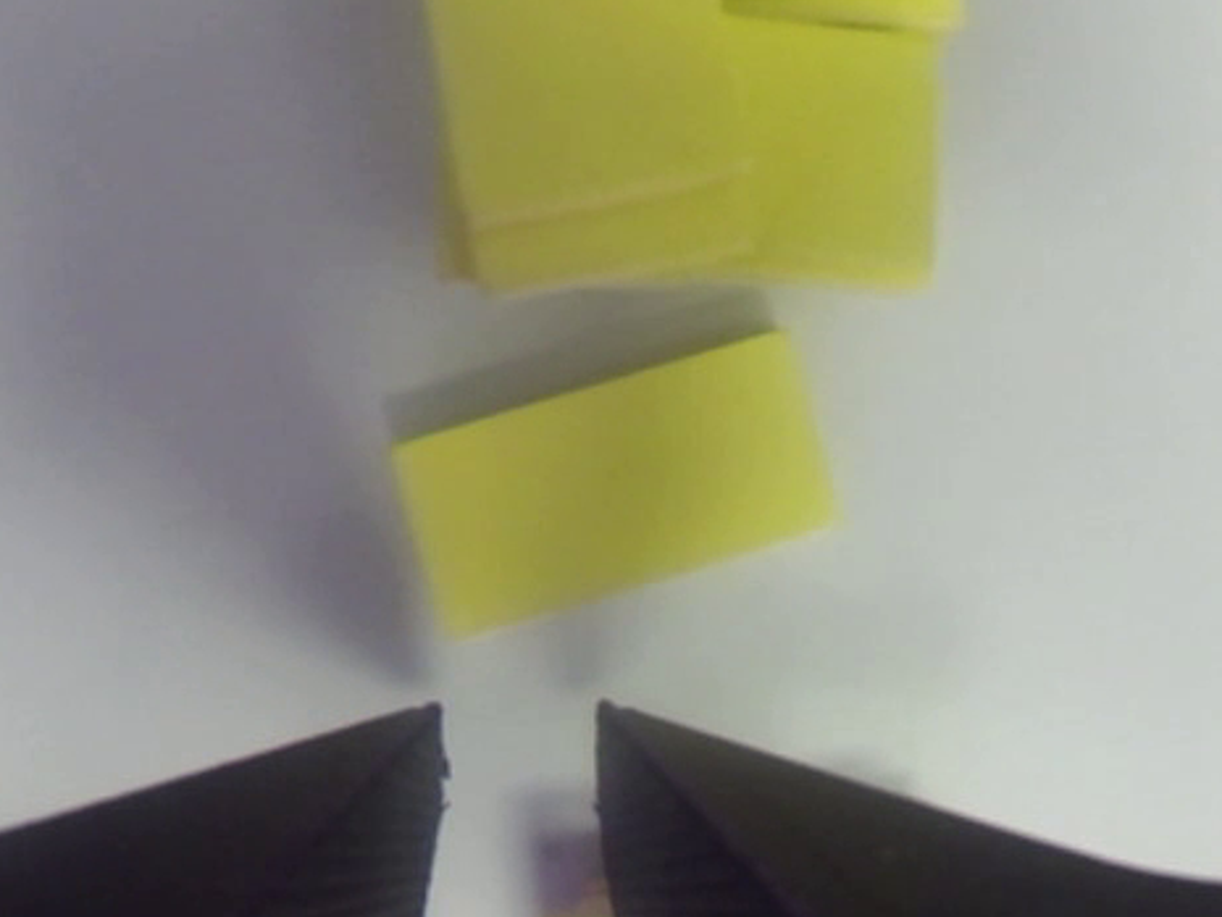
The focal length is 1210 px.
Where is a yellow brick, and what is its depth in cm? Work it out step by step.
Position in the image: (645, 474)
Endpoints: (415, 545), (813, 426)
Span in the image = sqrt((813 - 415)^2 + (545 - 426)^2) = 415 px
True span: about 4.1 cm
Depth = focal length * true span / span in the image = 1210 * 4.1 / 415 = 12.0 cm
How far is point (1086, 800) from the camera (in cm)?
12.5
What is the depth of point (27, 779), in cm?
12.6
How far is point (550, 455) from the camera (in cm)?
11.9
